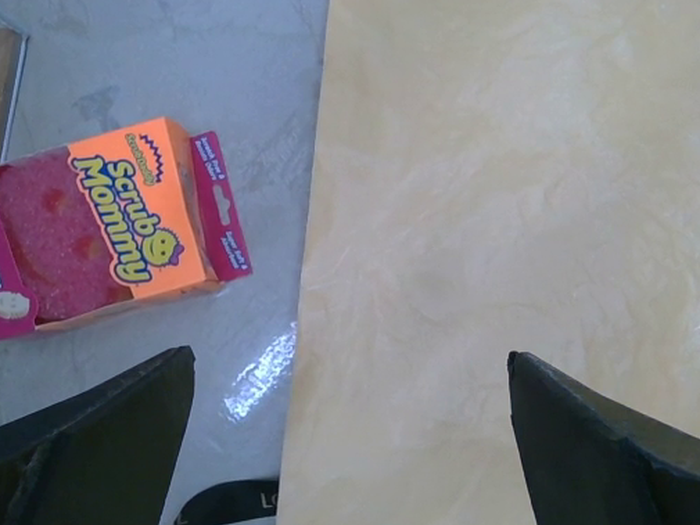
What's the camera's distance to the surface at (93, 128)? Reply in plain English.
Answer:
Somewhere near 37.6 cm.
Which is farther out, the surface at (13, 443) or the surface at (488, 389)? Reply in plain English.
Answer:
the surface at (488, 389)
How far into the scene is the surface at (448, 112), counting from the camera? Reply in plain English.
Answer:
35.6 cm from the camera.
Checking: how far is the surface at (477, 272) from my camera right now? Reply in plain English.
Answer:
Its depth is about 34.5 cm.
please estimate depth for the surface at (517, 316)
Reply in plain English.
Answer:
Its depth is about 34.0 cm.
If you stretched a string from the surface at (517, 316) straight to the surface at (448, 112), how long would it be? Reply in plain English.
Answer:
Roughly 14.1 cm in a straight line.
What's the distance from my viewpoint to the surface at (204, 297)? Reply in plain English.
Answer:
The depth is 35.9 cm.
